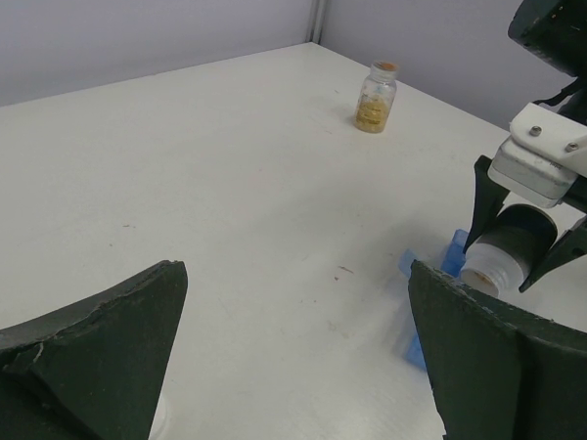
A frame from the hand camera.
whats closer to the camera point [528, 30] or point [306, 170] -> Point [528, 30] is closer to the camera.
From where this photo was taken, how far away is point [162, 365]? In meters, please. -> Looks like 0.126 m.
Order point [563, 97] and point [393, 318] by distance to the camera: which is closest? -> That's point [563, 97].
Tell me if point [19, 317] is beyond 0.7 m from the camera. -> No
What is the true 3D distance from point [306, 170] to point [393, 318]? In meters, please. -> Estimated: 0.223 m.
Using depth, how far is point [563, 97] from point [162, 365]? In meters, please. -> 0.309 m
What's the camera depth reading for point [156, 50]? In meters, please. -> Maybe 0.641 m.
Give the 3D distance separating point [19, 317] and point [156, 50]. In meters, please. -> Roughly 0.502 m in a straight line.
